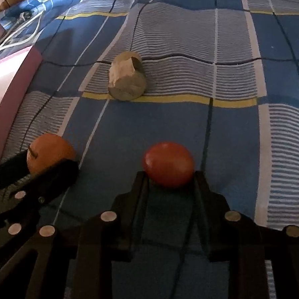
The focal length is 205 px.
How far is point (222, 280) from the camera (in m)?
0.09
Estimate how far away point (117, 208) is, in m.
0.09
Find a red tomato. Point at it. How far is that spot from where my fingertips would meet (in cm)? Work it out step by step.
Where the fingertips would meet: at (171, 179), depth ≈ 12.9 cm
Red tomato: at (168, 164), depth ≈ 11.4 cm
Forward = object depth - fingertip depth = 11.4 - 12.9 = -1.5 cm
Right of the fingertips ≈ -0.2 cm
Down from the fingertips ≈ -1.3 cm
Straight-line distance = √(forward² + right² + down²) = √((-1.5)² + (-0.2)² + (-1.3)²) = 2.0 cm
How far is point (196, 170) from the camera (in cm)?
13.0
